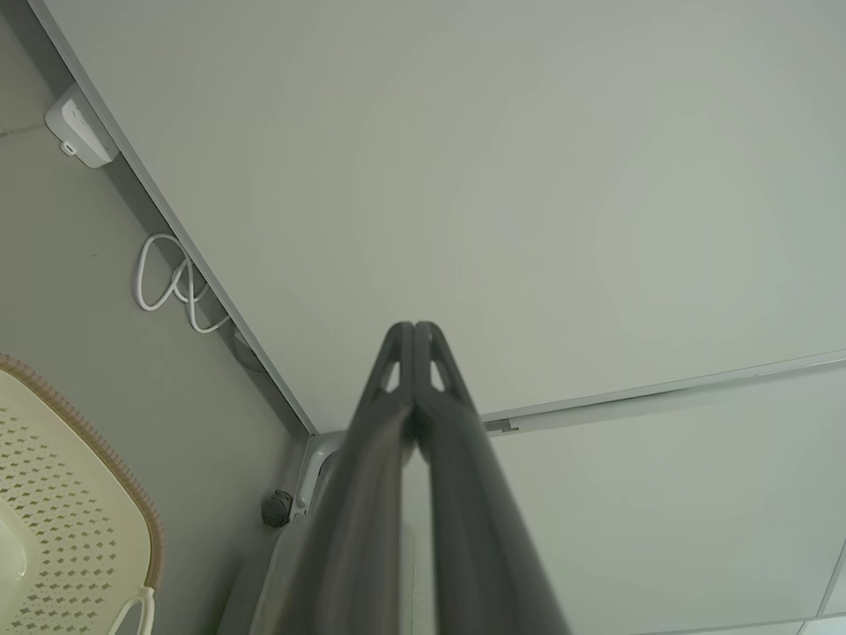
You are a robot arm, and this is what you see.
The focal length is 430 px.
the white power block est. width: 0.059 metres
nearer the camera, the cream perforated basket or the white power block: the cream perforated basket
